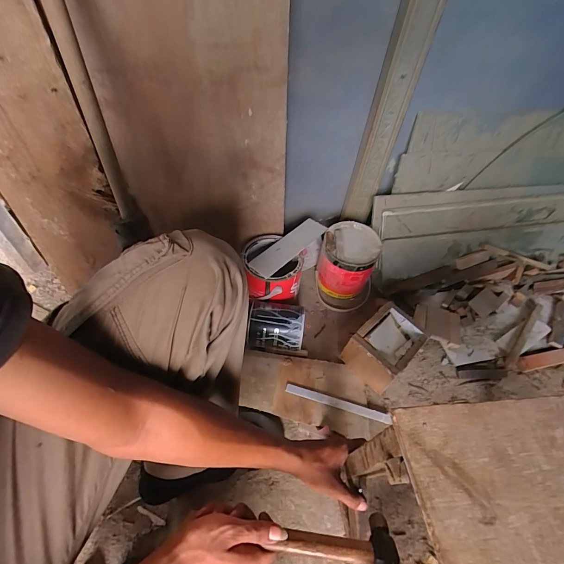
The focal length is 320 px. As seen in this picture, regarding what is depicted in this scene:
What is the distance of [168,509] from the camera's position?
1.964ft

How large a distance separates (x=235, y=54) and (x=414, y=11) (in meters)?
0.359

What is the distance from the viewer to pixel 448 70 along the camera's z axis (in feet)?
2.335

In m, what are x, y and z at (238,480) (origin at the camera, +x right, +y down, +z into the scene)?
(-0.085, 0.385, 0.616)

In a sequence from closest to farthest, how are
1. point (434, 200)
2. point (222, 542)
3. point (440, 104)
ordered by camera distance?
point (222, 542) → point (440, 104) → point (434, 200)

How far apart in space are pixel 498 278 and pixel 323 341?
58.8cm

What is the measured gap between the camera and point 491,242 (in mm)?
954

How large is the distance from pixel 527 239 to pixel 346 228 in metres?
0.609

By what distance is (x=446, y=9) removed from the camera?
618 millimetres

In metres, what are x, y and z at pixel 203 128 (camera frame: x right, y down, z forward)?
(-0.151, -0.298, 0.615)

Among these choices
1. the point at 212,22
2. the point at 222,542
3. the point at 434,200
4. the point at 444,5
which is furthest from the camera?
the point at 434,200

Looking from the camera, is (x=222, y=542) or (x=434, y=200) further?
(x=434, y=200)

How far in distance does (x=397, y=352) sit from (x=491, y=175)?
607 mm

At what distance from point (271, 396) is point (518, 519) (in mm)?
493

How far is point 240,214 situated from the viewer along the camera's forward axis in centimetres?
78.9

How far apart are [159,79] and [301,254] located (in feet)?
1.482

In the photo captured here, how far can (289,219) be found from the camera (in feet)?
3.134

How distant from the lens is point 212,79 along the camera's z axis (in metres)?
0.573

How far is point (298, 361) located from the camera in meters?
0.760

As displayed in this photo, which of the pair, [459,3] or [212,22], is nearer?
[212,22]

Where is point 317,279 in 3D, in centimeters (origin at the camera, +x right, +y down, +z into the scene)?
(10.3, -0.7, 91.4)

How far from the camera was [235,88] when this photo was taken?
0.589 meters

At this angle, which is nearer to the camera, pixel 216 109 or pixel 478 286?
pixel 216 109
